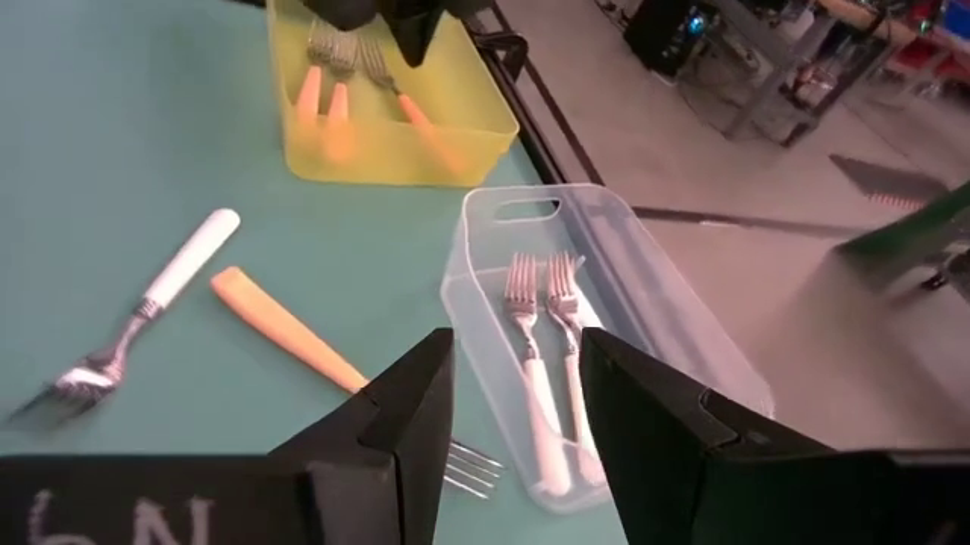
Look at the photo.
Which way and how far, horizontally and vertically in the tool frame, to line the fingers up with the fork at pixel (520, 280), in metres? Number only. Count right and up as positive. 0.017, -0.084
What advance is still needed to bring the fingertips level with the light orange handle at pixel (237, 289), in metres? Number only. 0.169
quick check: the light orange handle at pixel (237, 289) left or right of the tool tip left
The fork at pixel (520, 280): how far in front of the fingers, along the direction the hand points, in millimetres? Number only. 252
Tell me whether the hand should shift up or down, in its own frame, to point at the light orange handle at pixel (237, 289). down
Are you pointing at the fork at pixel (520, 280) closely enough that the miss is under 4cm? no
